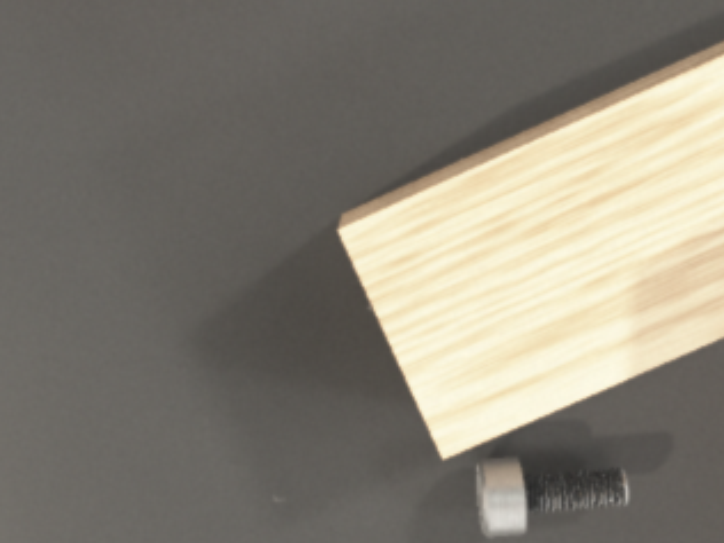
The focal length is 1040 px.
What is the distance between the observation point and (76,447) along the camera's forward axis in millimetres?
209

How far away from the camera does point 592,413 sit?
8.17 inches

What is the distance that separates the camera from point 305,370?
206 millimetres

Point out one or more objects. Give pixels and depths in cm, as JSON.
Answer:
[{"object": "bolt", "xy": [539, 493], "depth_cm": 19.9}, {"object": "block", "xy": [656, 218], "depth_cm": 17.0}]

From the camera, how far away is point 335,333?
8.09 inches

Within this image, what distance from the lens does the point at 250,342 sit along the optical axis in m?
0.206
